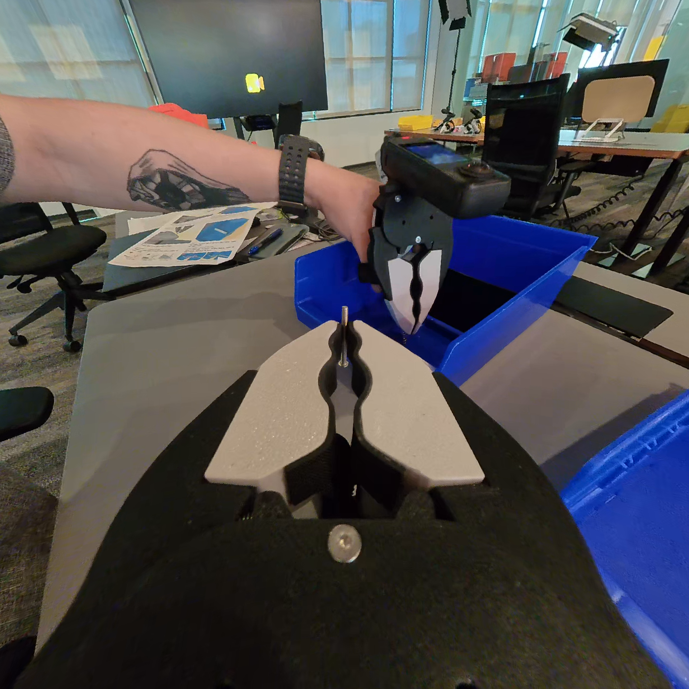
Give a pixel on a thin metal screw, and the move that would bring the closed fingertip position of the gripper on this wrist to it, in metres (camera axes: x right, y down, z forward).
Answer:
(343, 335), offset (0.000, 0.004, -0.018)

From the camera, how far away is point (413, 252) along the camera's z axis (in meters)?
0.301

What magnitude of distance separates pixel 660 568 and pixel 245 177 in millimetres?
450

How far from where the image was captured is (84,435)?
285 millimetres

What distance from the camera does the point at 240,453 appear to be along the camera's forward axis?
6.9cm

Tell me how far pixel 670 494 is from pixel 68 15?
5447mm

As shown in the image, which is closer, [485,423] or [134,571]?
[134,571]

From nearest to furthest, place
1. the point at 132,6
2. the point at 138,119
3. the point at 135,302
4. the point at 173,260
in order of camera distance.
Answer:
the point at 138,119 < the point at 135,302 < the point at 173,260 < the point at 132,6

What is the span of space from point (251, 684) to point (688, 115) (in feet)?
22.319

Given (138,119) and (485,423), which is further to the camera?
(138,119)

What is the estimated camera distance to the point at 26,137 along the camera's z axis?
26.2 cm

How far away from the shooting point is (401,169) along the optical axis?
23.0 centimetres

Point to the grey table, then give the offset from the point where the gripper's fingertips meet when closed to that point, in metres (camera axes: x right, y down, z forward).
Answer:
(186,354), offset (-0.202, 0.021, 0.227)

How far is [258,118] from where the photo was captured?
3022 mm

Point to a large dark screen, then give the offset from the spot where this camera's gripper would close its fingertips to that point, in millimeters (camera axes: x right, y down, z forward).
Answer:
[231,56], offset (-1050, -2666, 2536)

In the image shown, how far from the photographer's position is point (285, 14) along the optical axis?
270.2cm

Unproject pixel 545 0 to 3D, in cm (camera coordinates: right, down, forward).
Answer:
(338.7, -577.6, 485.9)

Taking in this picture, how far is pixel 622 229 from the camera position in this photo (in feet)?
7.820

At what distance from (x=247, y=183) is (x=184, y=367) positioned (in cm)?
22.3

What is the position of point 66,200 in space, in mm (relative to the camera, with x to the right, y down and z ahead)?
(-300, -155, 312)
